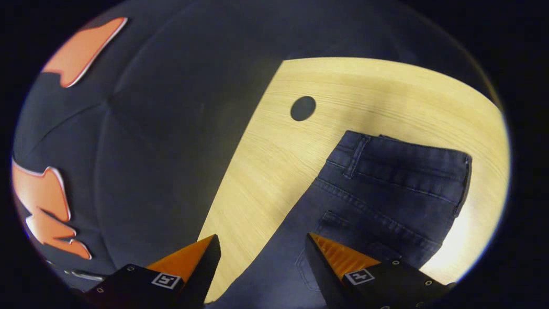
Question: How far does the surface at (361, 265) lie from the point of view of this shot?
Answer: around 75 mm

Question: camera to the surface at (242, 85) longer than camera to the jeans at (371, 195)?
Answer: yes

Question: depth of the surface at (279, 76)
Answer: around 379 mm

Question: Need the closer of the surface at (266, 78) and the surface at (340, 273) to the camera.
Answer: the surface at (340, 273)

